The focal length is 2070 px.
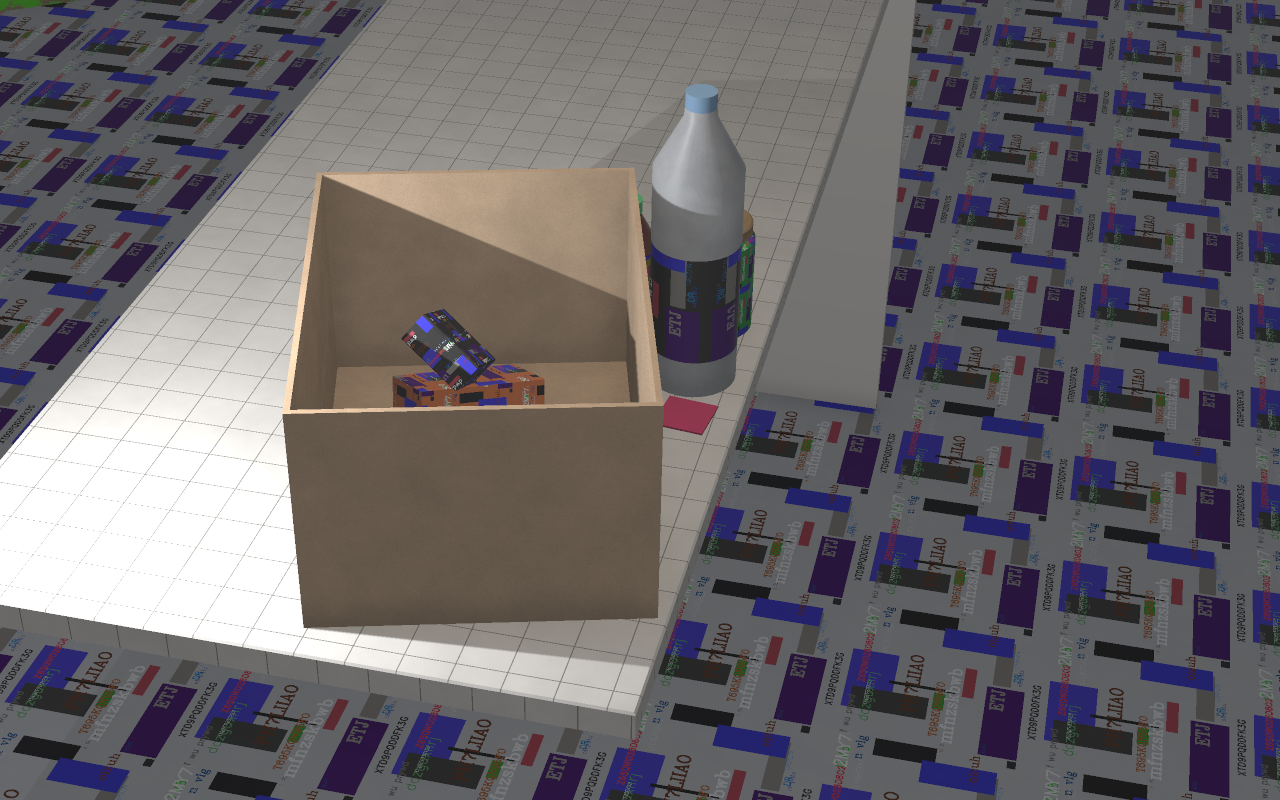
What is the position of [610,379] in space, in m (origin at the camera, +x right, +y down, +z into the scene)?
(-0.029, -0.020, 2.065)

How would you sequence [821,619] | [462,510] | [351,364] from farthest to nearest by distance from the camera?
[821,619], [351,364], [462,510]

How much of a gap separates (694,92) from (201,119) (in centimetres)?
288.1

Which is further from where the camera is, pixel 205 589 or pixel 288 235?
pixel 288 235

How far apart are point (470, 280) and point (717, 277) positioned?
9.66 inches

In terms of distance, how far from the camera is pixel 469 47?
2.708 metres

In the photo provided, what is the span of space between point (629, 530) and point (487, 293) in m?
0.412

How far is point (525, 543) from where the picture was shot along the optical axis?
171.5 cm

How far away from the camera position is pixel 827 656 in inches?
123.64

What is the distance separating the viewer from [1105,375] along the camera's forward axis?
3789mm

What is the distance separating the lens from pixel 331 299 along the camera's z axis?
6.641 ft

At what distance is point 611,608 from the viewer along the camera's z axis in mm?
1760

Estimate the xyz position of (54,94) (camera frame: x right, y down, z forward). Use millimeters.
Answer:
(-1318, -688, 4669)

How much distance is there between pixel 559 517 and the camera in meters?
1.702

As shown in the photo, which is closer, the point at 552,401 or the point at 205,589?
the point at 205,589

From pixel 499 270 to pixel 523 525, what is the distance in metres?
0.395

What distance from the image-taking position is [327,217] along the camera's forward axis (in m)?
1.979

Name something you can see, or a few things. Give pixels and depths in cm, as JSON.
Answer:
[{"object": "tile", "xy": [687, 415], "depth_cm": 201.7}, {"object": "bottle", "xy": [697, 250], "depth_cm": 195.2}]
